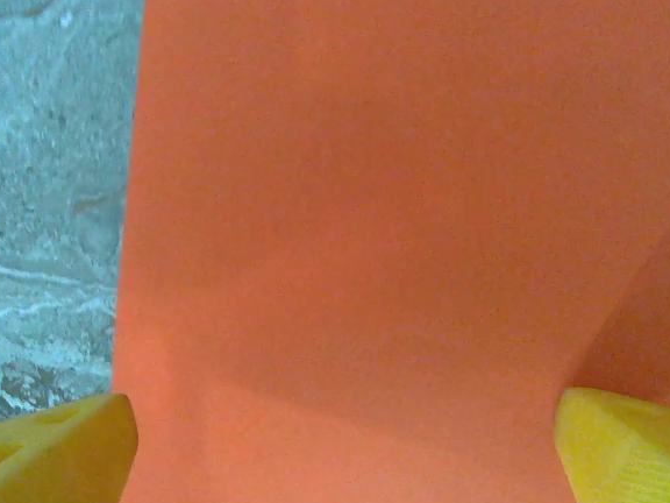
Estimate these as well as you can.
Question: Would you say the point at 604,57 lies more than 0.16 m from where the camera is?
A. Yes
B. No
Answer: B

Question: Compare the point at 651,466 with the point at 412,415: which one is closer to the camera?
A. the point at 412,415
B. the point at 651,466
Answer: B

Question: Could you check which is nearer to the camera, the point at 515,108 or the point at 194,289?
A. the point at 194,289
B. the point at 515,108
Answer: B

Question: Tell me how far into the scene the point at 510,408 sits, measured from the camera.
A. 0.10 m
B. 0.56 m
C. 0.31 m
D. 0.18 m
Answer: A

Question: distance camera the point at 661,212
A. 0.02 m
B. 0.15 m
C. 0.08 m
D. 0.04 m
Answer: C

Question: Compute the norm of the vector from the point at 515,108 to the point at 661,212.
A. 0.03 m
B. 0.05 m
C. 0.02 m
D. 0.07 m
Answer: A

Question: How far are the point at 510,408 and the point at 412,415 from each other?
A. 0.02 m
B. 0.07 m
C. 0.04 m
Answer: A

